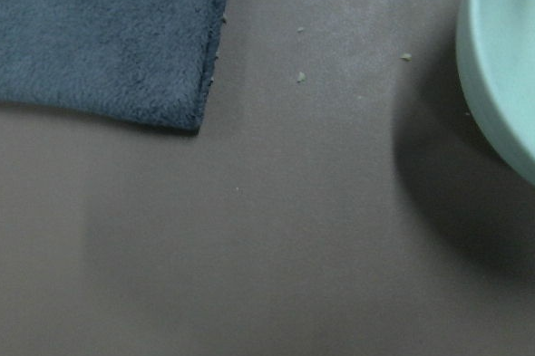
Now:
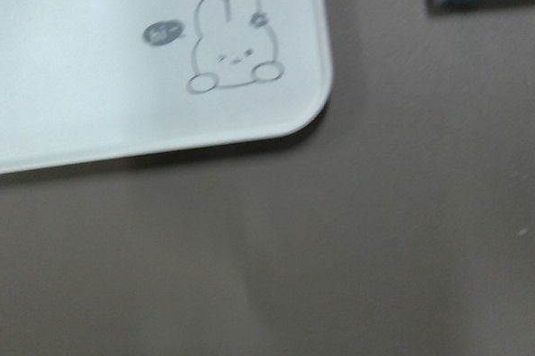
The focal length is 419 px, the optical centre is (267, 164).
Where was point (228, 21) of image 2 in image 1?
out of view
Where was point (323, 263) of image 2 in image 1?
out of view
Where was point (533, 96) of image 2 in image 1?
[15, 226]
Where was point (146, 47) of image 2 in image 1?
out of view
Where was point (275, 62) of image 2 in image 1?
out of view
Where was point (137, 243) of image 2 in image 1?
out of view
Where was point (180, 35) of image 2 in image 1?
out of view
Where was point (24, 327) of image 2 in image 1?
out of view
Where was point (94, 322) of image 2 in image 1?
out of view
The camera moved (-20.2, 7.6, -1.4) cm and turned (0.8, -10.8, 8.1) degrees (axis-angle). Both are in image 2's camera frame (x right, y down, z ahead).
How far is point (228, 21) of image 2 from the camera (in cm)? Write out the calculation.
Match in image 1: out of view, so can't triangulate
Depth ≈ 25.3 cm
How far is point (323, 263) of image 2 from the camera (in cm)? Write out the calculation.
Match in image 1: out of view, so can't triangulate
Depth ≈ 22.8 cm
